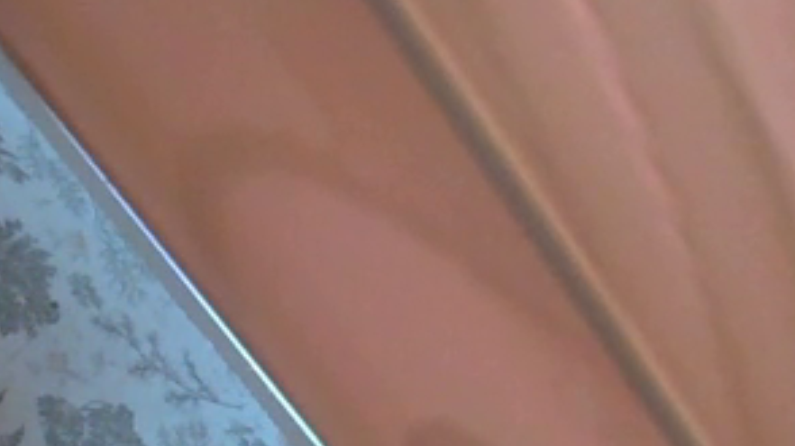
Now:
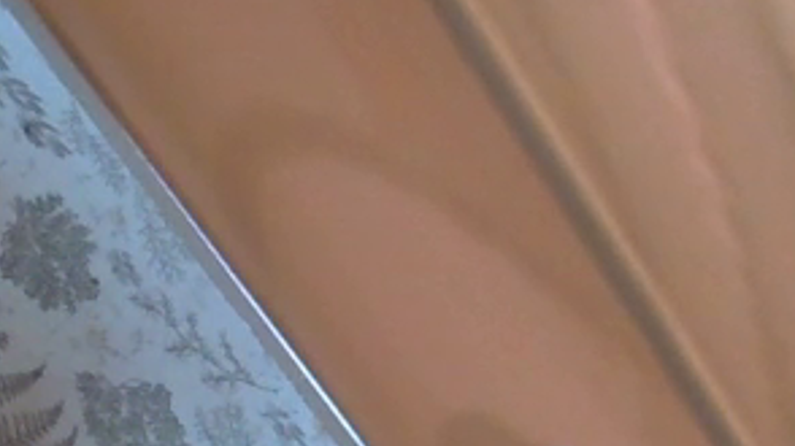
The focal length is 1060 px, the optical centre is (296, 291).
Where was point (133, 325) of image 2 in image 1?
[95, 347]
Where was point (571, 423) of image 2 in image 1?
[533, 427]
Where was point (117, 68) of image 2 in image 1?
[75, 92]
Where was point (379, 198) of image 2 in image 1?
[338, 214]
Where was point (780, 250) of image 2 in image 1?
[730, 257]
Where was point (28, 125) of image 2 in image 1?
out of view
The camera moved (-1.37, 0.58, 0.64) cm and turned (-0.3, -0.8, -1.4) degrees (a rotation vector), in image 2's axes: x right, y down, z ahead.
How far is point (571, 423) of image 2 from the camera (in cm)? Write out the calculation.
Match in image 1: (533, 427)
Lens distortion: small
Corrected for the turn = (533, 427) rotated by (0.3, 0.8, 1.4) degrees = (545, 428)
Disparity in x = 545 - 571 = -26 px
Pixels from centre = 545 - 296 = 249 px
Depth = (focal length · move right - pixels from centre · move ahead) / disparity = (1060 · (-1.37) - 249 · 0.64) / (-26) = (-1452.2 - 159.36) / (-26) = -1611.56 / (-26) = 62.0 cm
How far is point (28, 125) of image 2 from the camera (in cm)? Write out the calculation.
Match in image 1: out of view, so can't triangulate
Depth ≈ 51.0 cm
